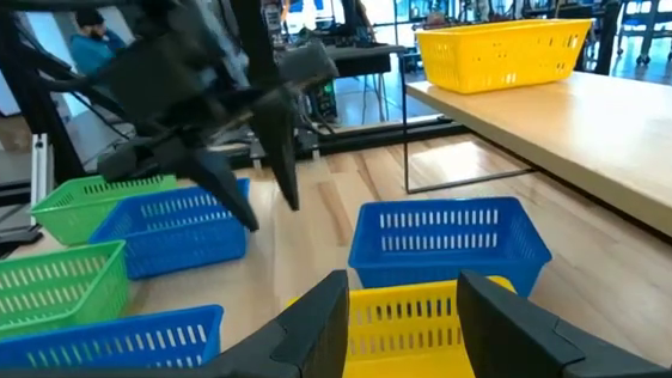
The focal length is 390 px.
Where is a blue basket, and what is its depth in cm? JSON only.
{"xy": [184, 233], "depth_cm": 39.5}
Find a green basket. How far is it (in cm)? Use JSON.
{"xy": [59, 288], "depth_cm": 36.6}
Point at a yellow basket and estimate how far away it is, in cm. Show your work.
Position in the image: (498, 55)
Opposite edges: (425, 64), (581, 47)
Apparent size = sqrt((581 - 425)^2 + (64 - 47)^2) = 157 px
Physical size ≈ 15.9 cm
Depth = focal length * physical size / apparent size = 390 * 15.9 / 157 = 39.5 cm
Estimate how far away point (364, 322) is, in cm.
26.9
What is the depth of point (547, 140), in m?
0.242
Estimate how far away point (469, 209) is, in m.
0.375
